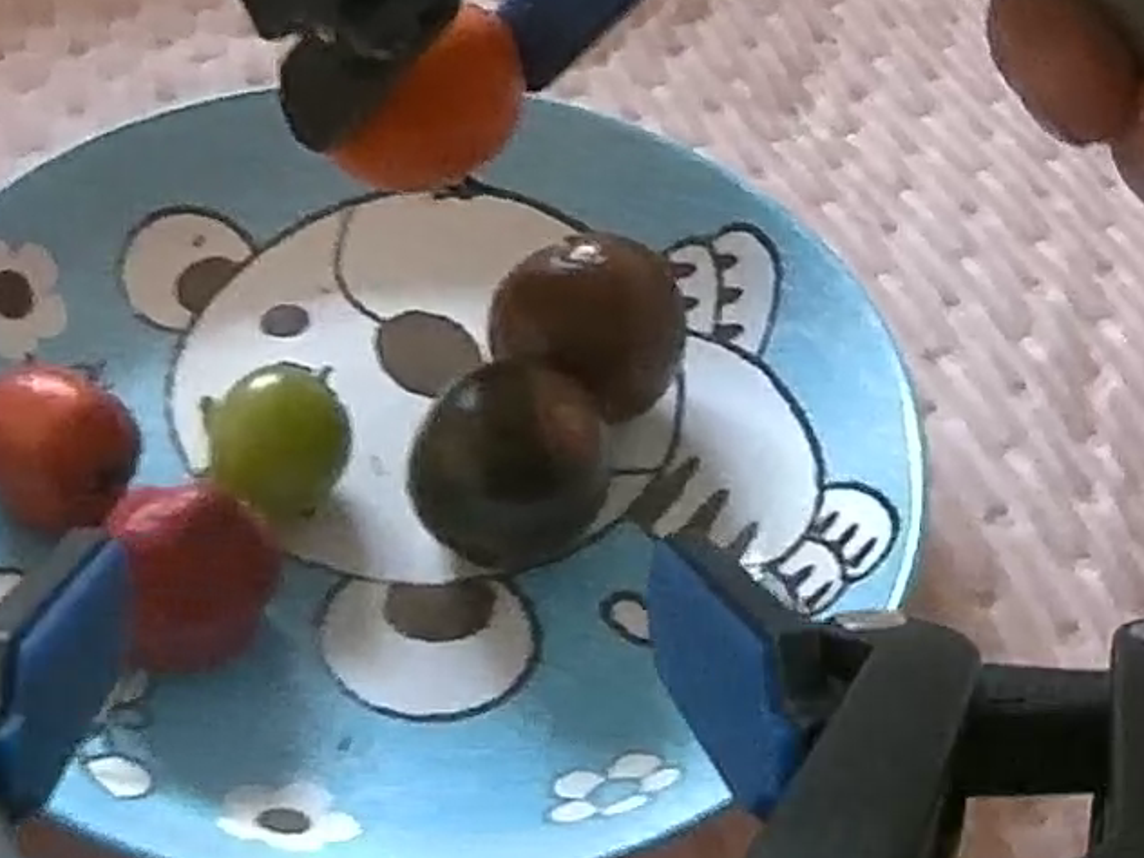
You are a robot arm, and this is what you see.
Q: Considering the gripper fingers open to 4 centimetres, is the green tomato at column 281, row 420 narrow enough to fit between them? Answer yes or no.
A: yes
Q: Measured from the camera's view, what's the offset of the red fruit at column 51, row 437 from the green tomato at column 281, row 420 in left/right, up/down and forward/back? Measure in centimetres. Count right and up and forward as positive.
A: [-4.1, -0.2, -0.9]
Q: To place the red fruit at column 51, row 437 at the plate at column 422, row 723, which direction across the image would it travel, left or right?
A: right
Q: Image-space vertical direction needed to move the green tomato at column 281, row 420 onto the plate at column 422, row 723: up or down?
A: down
